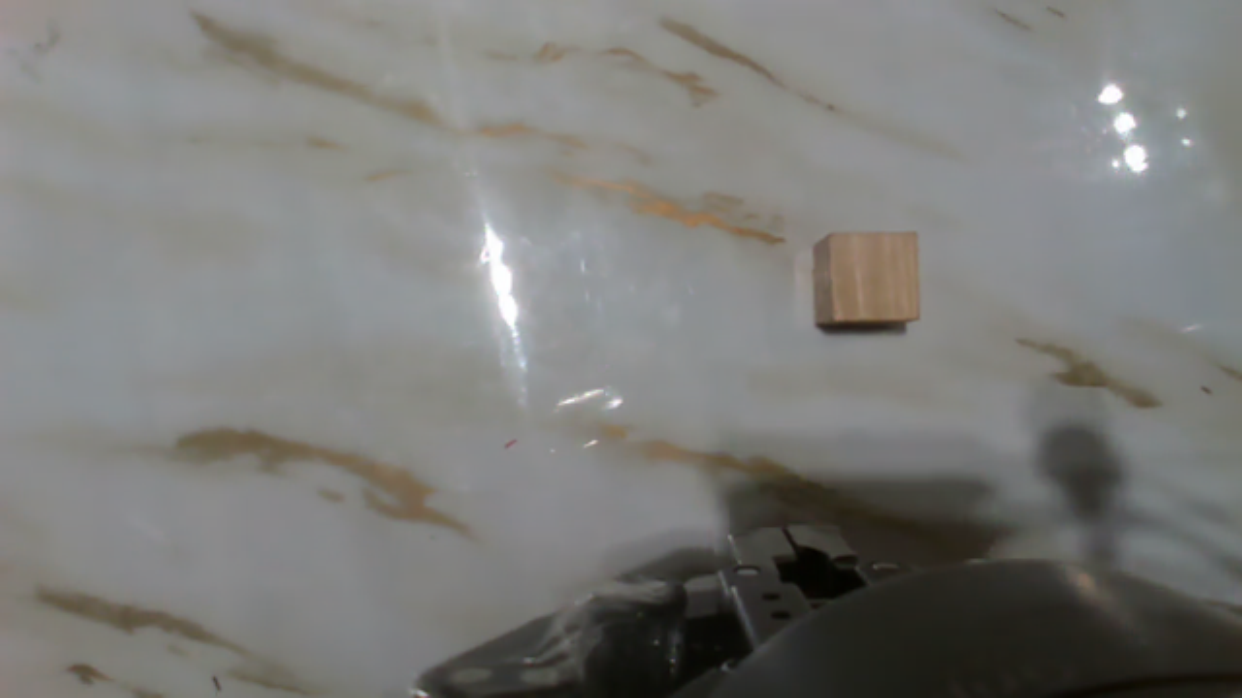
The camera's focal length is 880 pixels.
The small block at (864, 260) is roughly 35 millimeters across.
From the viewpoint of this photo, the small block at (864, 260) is 295 millimeters away.
